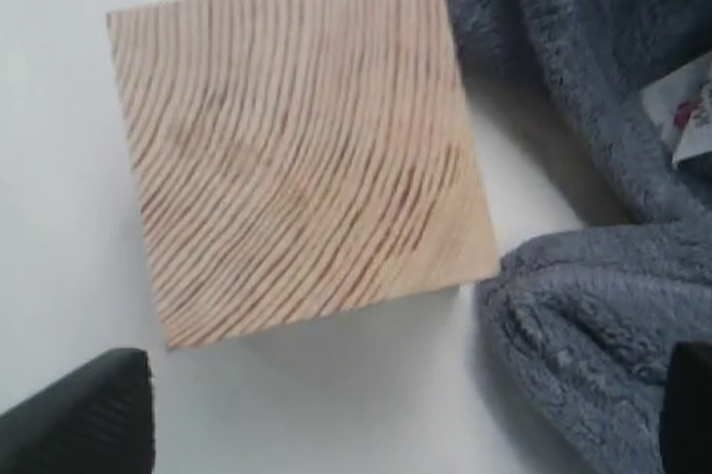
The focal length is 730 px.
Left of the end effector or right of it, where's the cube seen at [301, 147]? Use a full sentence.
To center on the cube seen at [301, 147], the arm must translate left.
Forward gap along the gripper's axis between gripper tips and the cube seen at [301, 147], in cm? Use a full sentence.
Only counting the approach direction, the cube seen at [301, 147] is forward of the fingertip plane by 6.6 centimetres.
